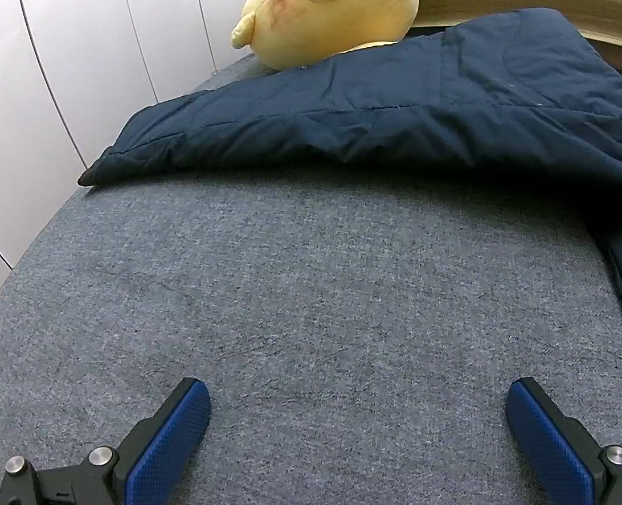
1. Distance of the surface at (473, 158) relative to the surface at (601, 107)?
Around 76mm
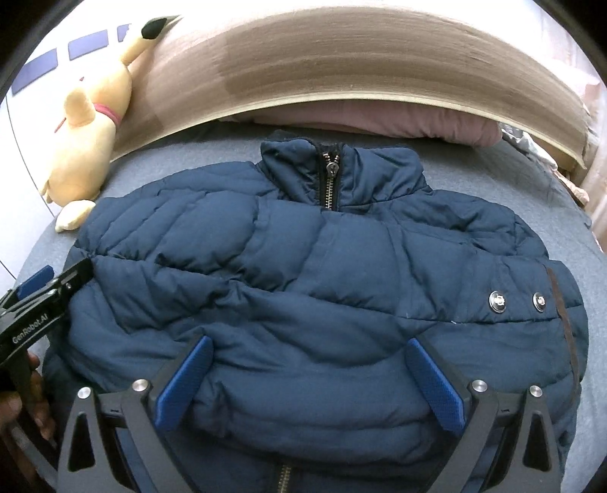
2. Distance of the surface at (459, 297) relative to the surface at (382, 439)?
Around 92mm
